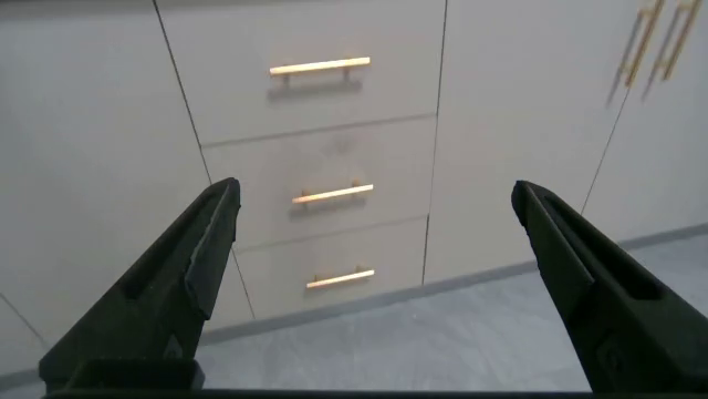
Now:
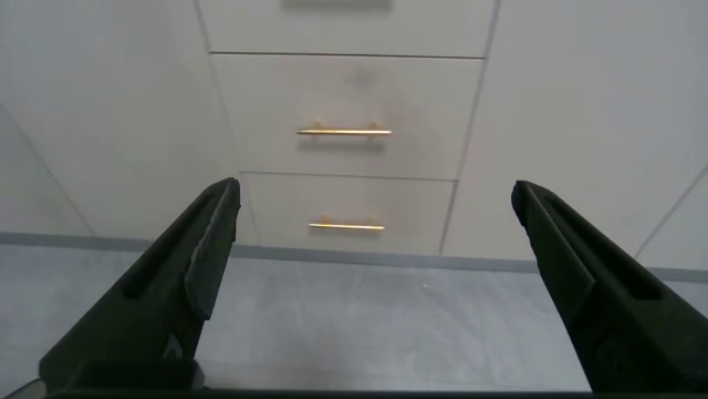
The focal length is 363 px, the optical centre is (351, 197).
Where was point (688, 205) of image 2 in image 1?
[593, 198]
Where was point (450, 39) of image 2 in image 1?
[410, 106]
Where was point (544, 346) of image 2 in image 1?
[529, 339]
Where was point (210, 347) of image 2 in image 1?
out of view
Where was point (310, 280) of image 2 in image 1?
[312, 341]
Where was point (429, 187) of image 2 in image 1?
[406, 227]
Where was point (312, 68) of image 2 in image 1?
[300, 145]
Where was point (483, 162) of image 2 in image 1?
[446, 197]
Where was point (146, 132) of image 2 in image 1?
[134, 232]
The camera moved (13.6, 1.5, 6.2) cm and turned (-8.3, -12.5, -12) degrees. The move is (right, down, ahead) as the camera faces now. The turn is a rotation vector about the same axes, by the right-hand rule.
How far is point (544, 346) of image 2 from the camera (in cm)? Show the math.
In image 1: (529, 339)
Lens distortion: small
Without the rotation = (529, 339) rotated by (8.3, 12.5, 12) degrees = (593, 340)
Shift in x = 593 − 544 = 49 px
Pixels from centre = 593 − 351 = 242 px
Depth = (focal length × move right − pixels from centre × move ahead) ÷ shift = (363 × 13.6 − 242 × 6.2) ÷ 49 = (4936.8 − 1500.4) ÷ 49 = 3436.4 ÷ 49 = 70.1 cm
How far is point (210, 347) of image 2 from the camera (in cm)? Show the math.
In image 1: out of view, so can't triangulate
Depth ≈ 73.5 cm
